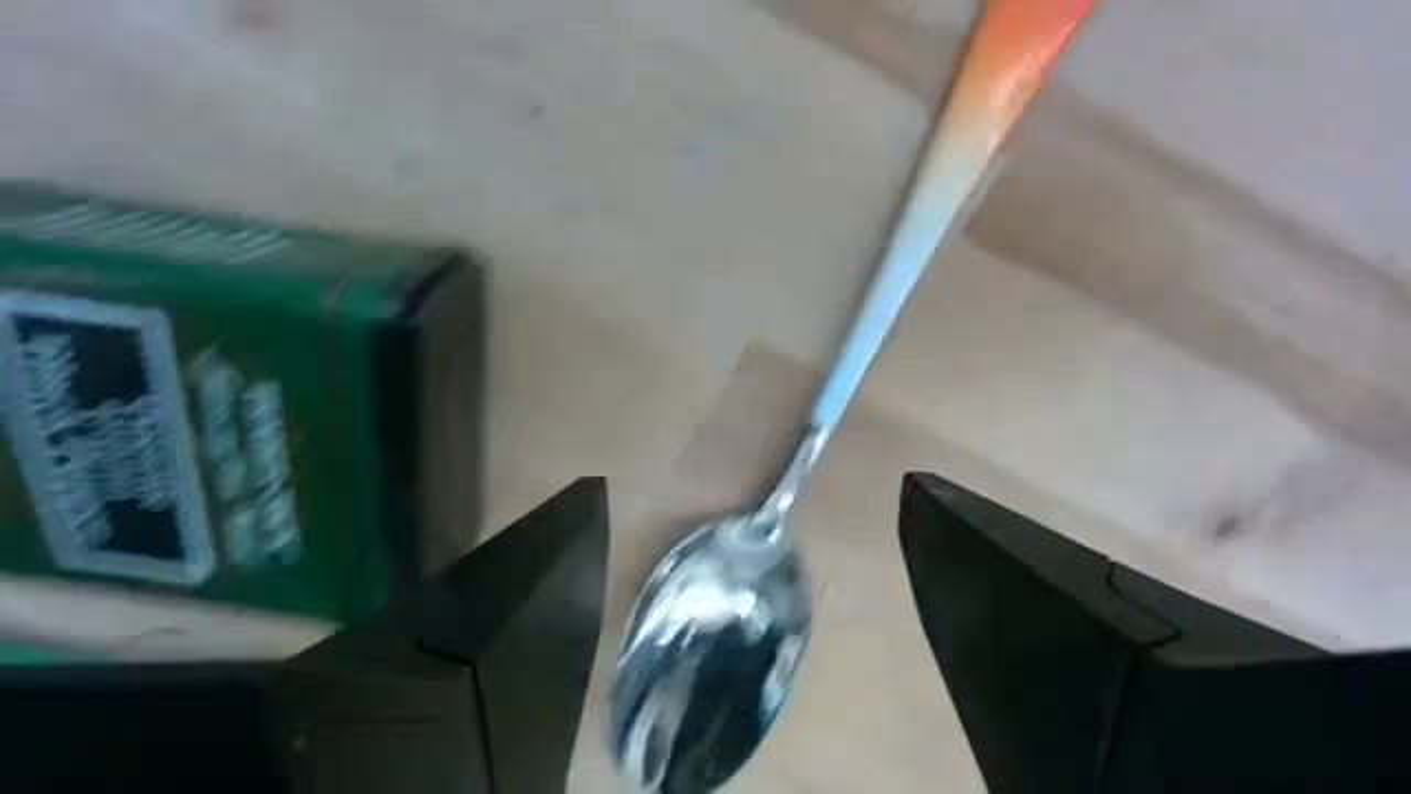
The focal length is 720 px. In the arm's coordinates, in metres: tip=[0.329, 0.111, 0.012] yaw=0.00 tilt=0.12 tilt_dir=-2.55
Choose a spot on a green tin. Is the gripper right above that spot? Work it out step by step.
Green tin: pixel (201, 451)
Going straight down, the gripper lands at: (773, 450)
Offset right in the image ≈ -0.079 m
Offset up in the image ≈ 0.013 m
Image right, in the arm's axes = (cos(yaw), sin(yaw)) = (cos(0.00), sin(0.00)) = (1.000, 0.000)
Image up, in the arm's axes = (-sin(yaw), cos(yaw)) = (0.000, 1.000)
Move = offset right × image right + offset up × image up = -0.079 × (1.000, 0.000) + 0.013 × (0.000, 1.000) = (-0.079, 0.013) m
Goal = tip + move = (0.329, 0.111) + (-0.079, 0.013) = (0.250, 0.124) m
Distance to move = √((-0.079)² + 0.013²) = 0.080 m
Lined up (within 0.02 m)? 0.080 ≥ 0.02, so no
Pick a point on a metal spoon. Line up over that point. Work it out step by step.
Metal spoon: pixel (849, 376)
Going straight down, the gripper lands at: (773, 450)
Offset right in the image ≈ 0.012 m
Offset up in the image ≈ 0.015 m
Image right, in the arm's axes = (cos(yaw), sin(yaw)) = (cos(0.00), sin(0.00)) = (1.000, 0.000)
Image up, in the arm's axes = (-sin(yaw), cos(yaw)) = (0.000, 1.000)
Move = offset right × image right + offset up × image up = 0.012 × (1.000, 0.000) + 0.015 × (0.000, 1.000) = (0.012, 0.015) m
Goal = tip + move = (0.329, 0.111) + (0.012, 0.015) = (0.341, 0.126) m
Distance to move = √(0.012² + 0.015²) = 0.019 m
Lined up to begin with (within 0.02 m)? 0.019 < 0.02, so yes
